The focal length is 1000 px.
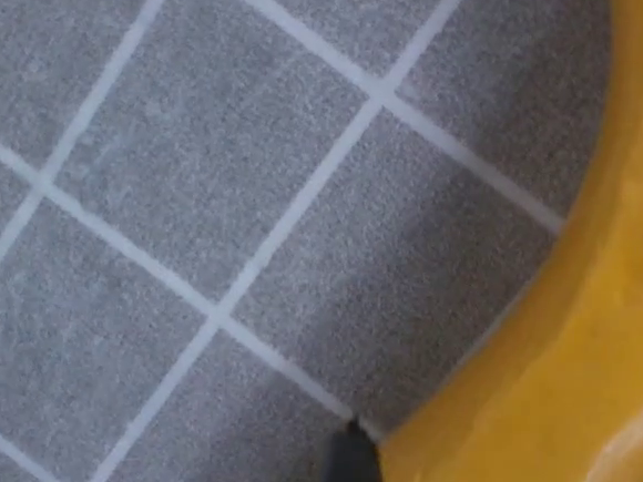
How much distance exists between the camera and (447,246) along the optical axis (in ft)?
0.557

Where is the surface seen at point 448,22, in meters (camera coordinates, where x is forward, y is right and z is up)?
(0.161, 0.020, 0.034)

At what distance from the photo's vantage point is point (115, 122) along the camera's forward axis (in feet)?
0.558

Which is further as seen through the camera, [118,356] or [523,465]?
[118,356]

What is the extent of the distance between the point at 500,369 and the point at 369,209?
0.038m

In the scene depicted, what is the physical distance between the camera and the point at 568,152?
16.4 cm

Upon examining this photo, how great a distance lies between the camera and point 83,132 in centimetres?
17.1

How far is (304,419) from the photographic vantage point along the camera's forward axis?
0.593 ft

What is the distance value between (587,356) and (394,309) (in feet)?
0.141

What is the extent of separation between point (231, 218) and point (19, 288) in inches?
1.66

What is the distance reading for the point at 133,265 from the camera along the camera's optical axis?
17.6cm

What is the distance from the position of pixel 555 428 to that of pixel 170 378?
0.239 ft

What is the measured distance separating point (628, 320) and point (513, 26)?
51 mm

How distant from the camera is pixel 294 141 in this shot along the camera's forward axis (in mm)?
168

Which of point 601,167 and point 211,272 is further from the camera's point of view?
point 211,272

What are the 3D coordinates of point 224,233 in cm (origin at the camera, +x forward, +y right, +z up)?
(17.3, -1.7, 0.1)

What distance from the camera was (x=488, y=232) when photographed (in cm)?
16.8

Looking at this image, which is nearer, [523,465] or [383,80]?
[523,465]

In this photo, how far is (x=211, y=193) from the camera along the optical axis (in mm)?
172

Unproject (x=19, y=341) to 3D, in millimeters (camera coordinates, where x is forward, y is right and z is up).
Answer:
(183, -56, -19)

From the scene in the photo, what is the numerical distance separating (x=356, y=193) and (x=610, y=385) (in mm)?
53
